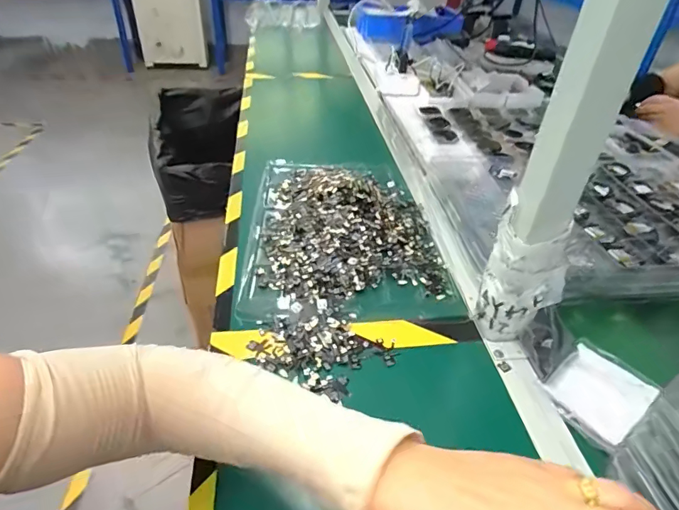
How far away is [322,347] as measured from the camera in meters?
0.470

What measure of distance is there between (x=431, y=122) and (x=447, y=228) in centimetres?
40.5

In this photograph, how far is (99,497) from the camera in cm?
103.8

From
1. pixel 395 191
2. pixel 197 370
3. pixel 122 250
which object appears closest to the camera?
pixel 197 370

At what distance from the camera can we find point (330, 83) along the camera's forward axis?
138.9cm

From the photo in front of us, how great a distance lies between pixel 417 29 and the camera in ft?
4.894

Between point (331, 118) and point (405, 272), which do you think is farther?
point (331, 118)

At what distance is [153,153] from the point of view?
1.144 meters

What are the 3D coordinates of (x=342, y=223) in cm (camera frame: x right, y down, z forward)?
(0.4, -4.6, 63.2)

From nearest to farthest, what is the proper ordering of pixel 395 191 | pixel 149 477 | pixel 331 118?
pixel 395 191 → pixel 149 477 → pixel 331 118

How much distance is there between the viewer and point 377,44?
173.1 cm

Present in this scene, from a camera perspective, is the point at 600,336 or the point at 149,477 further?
the point at 149,477

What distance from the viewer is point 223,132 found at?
5.276 feet

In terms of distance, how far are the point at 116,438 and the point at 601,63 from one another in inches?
16.72

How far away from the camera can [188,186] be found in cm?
105.1

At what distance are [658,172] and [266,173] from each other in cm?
69.1

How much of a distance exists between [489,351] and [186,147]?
1424 mm

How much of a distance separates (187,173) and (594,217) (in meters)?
0.843

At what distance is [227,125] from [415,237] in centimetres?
117.5

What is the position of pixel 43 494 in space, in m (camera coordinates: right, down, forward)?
(-0.661, 0.535, 0.980)

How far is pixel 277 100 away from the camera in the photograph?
148.7 centimetres

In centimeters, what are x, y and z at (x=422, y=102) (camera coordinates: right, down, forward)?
(20.4, -37.9, 108.6)

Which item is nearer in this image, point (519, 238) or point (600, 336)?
point (519, 238)
